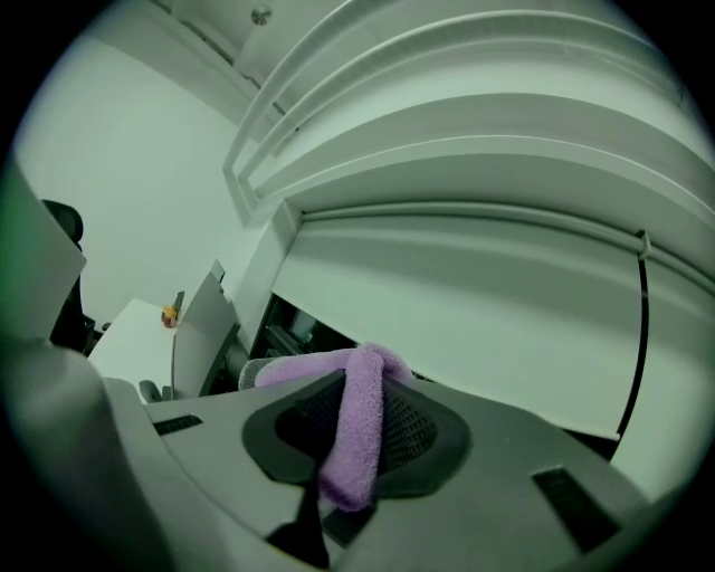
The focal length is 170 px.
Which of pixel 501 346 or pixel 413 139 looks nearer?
pixel 501 346

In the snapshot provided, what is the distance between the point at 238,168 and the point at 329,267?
1739mm

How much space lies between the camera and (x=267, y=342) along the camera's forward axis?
1.126 metres

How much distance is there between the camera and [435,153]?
0.442 meters

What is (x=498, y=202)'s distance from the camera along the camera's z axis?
46.2 cm

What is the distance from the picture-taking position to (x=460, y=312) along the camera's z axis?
1.538ft

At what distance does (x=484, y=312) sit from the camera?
431mm

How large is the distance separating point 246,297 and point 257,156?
42.79 inches

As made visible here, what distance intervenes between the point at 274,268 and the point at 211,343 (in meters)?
0.989

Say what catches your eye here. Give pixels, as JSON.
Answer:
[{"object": "cloth", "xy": [355, 423]}]

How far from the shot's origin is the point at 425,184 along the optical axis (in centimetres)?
56.7

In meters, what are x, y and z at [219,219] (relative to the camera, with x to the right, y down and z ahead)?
(-1.448, -0.701, 1.364)

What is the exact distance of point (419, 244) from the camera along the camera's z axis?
2.056 ft

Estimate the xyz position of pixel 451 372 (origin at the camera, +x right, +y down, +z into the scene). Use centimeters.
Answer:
(26.1, 24.4, 42.2)

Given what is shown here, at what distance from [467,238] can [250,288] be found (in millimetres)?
1271

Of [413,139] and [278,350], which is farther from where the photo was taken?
[278,350]

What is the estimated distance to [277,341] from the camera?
1.017 m

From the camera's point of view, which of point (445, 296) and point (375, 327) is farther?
point (375, 327)
